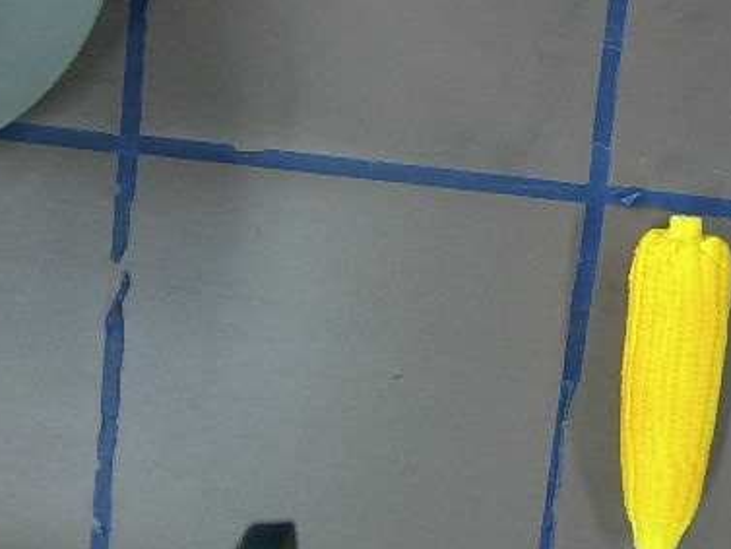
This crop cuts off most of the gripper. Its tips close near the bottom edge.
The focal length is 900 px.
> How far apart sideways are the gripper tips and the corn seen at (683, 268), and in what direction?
right by 7.3 cm
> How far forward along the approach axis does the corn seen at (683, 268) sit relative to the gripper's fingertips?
27.0 cm
